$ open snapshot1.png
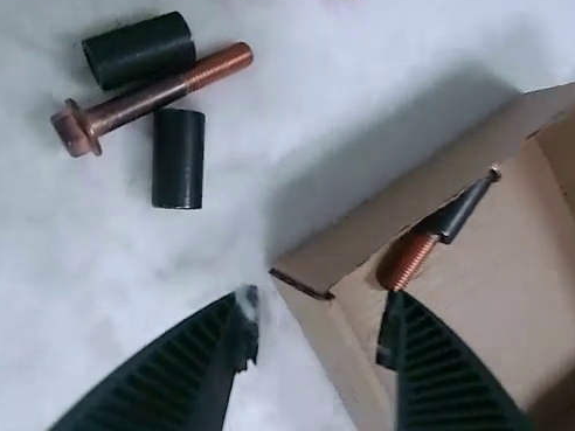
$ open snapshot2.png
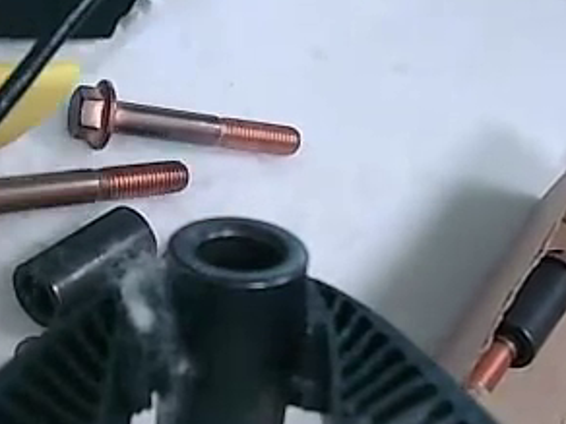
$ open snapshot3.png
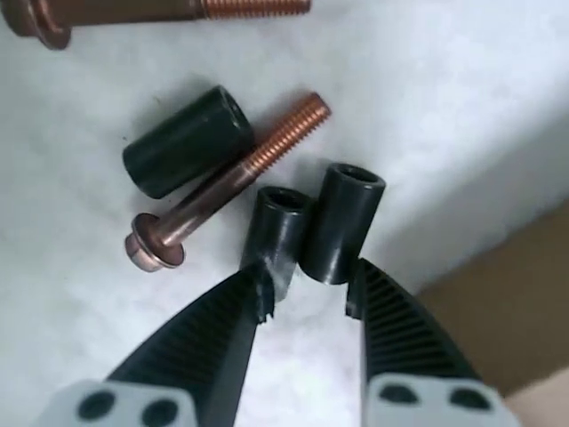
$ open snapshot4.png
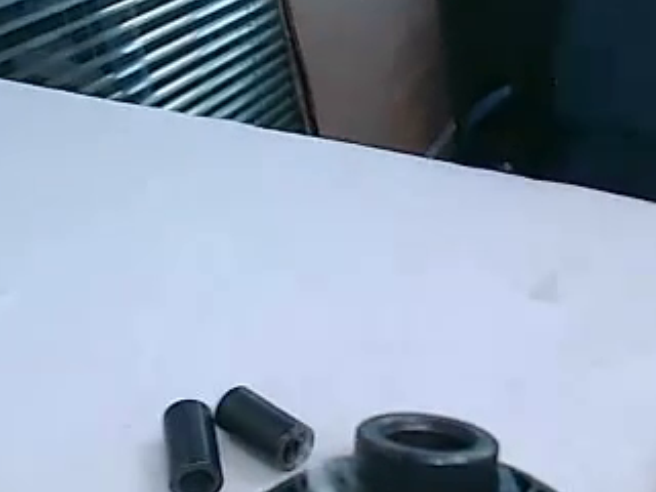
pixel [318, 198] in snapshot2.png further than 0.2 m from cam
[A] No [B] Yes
B
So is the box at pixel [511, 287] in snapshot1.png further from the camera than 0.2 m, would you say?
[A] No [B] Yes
B
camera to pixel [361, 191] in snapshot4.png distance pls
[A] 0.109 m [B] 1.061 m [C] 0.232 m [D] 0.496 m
D
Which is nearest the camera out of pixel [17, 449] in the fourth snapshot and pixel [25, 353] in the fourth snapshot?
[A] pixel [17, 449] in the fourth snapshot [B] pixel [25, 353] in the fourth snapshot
A
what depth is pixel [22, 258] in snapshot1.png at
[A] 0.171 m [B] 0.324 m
A
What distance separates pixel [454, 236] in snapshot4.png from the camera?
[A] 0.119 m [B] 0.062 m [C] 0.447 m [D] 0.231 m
C
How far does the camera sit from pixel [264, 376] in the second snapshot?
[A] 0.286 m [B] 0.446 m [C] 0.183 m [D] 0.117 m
D
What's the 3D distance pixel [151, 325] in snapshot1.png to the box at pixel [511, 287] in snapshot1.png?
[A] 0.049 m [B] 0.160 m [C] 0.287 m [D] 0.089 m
B
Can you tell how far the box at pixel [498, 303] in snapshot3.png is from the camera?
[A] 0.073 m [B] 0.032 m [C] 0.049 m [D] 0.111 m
D
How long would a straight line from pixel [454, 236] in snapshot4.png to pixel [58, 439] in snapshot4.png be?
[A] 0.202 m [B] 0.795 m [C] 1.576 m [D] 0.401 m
A
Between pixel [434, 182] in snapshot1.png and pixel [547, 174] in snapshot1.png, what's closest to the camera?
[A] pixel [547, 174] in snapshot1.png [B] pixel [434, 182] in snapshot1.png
B
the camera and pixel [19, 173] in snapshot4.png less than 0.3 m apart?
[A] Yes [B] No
B
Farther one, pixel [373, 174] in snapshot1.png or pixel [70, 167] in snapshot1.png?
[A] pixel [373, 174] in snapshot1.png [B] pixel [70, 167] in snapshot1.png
A
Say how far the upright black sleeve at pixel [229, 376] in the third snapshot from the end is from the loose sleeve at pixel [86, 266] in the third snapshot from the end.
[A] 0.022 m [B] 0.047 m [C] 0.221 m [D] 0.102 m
D
